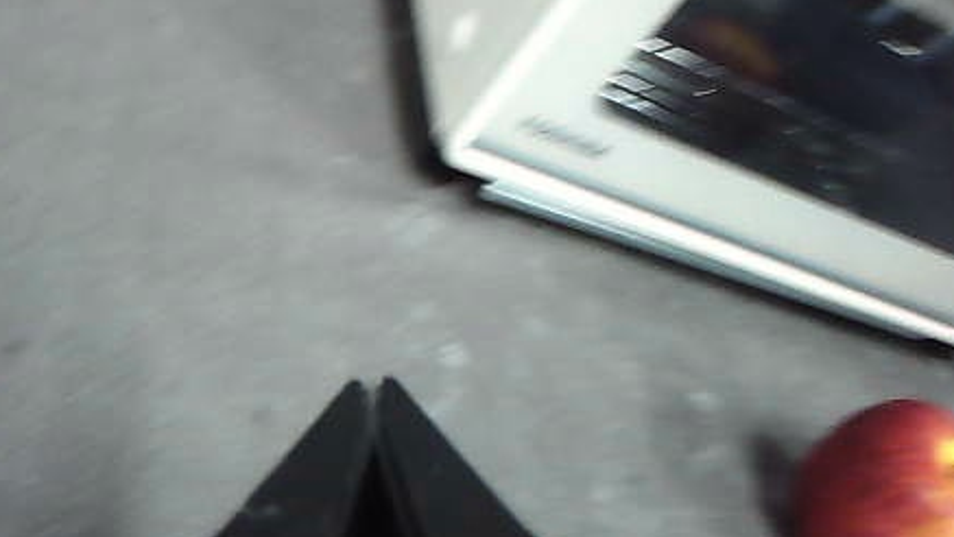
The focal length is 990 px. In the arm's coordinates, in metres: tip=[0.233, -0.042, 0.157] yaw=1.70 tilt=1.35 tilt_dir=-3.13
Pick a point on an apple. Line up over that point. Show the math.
Apple: at (915, 514)
Going straight down, the gripper lands: below the picture
Error right in the picture ≈ 0.251 m
Error up in the picture ≈ 0.125 m
Picture right, in the arm's axes = (cos(yaw), sin(yaw)) = (cos(1.70), sin(1.70)) = (-0.129, 0.992)
Picture up, in the arm's axes = (-sin(yaw), cos(yaw)) = (-0.992, -0.129)
Move = error right × picture right + error up × picture up = 0.251 × (-0.129, 0.992) + 0.125 × (-0.992, -0.129) = (-0.156, 0.233) m
Goal = tip + move = (0.233, -0.042) + (-0.156, 0.233) = (0.077, 0.191) m
Distance to move = √((-0.156)² + 0.233²) = 0.280 m
Lined up before moving (within 0.02 m)? 0.280 ≥ 0.02, so no
